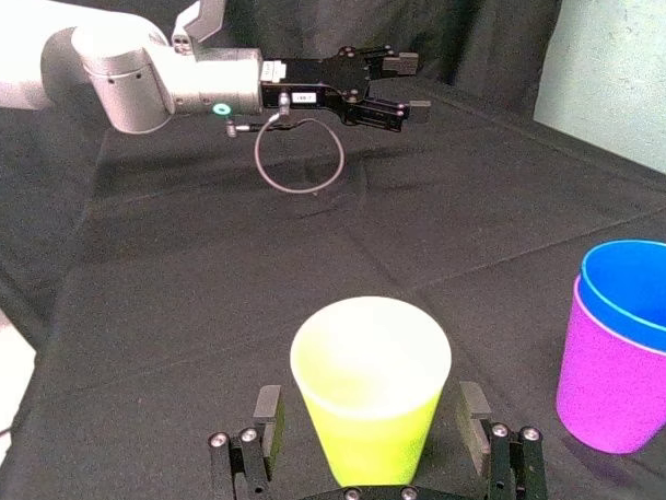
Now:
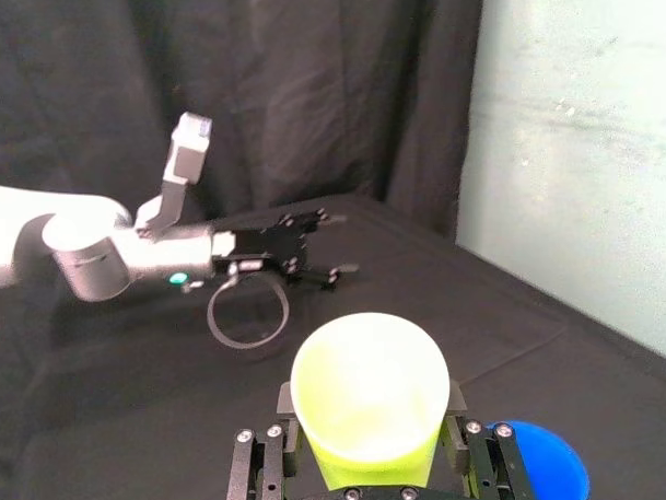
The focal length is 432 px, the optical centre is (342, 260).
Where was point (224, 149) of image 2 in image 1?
[276, 13]
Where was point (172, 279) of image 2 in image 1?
[215, 108]
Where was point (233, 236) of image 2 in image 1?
[284, 66]
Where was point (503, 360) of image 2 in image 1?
[596, 226]
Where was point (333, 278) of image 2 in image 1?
[400, 112]
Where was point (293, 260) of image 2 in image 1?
[354, 92]
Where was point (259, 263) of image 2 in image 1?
[314, 94]
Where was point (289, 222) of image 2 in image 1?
[351, 54]
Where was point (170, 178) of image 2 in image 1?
out of view
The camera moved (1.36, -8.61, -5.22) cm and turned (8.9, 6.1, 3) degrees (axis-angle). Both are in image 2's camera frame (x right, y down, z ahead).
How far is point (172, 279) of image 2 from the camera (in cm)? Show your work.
Same point in image 1: (215, 108)
Lens distortion: small
With the camera's turn undone = (215, 108) rotated by (-8.9, -6.1, -3) degrees = (163, 184)
Shift in y = 184 - 279 = -95 px
Pixels from centre = 184 - 260 = -76 px
Depth = (focal length * move down - pixels from centre * move ahead) / shift = (432 * (-8.61) - (-76) * (-5.22)) / (-95) = (-3719.52 - 396.72) / (-95) = -4116.24 / (-95) = 43.3 cm
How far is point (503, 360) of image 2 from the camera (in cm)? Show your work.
Same point in image 1: (596, 226)
Lens distortion: small
With the camera's turn undone = (596, 226) rotated by (-8.9, -6.1, -3) degrees = (537, 282)
Shift in y = 282 - 360 = -78 px
Pixels from centre = 282 - 260 = 22 px
Depth = (focal length * move down - pixels from centre * move ahead) / shift = (432 * (-8.61) - 22 * (-5.22)) / (-78) = (-3719.52 - (-114.84)) / (-78) = -3604.68 / (-78) = 46.2 cm
